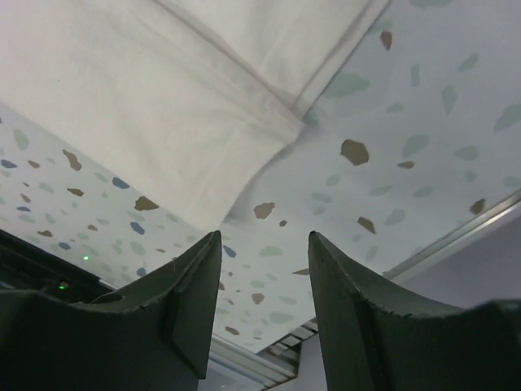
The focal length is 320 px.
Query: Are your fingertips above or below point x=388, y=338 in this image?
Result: above
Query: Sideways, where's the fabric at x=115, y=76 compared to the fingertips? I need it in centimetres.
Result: left: 9.1 centimetres
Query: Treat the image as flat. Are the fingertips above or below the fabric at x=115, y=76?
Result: below
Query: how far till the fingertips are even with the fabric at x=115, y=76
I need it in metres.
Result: 0.099 metres
